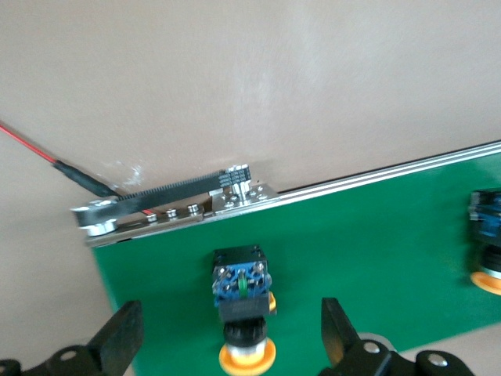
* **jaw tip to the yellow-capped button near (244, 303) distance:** 22 mm.
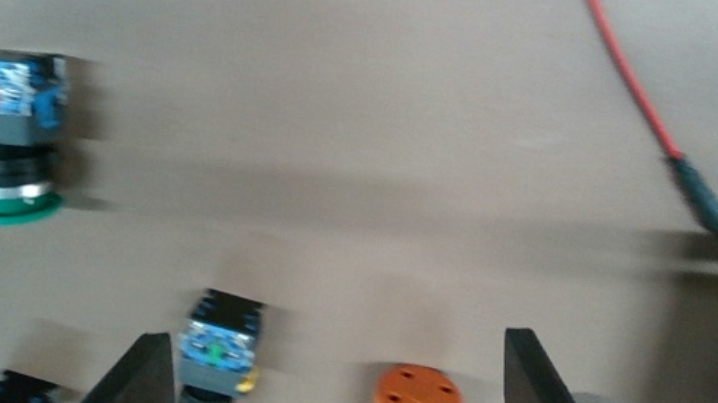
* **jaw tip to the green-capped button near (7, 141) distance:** 188 mm.
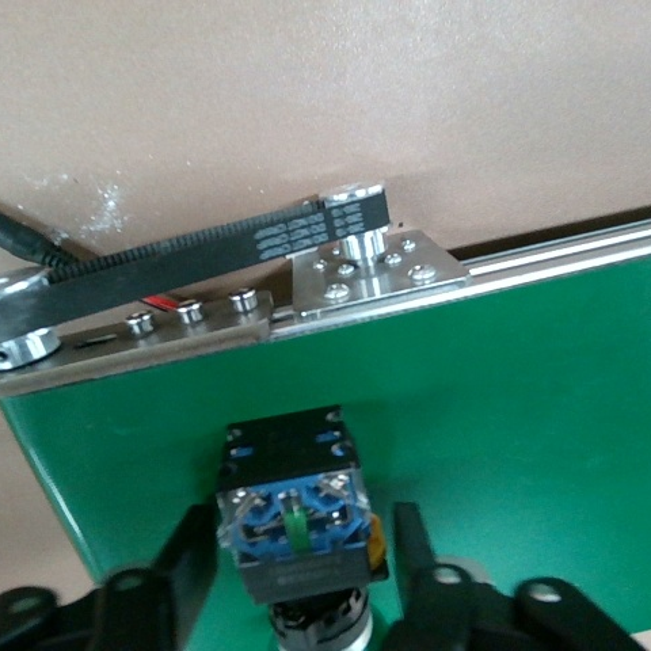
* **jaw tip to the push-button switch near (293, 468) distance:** 46 mm.
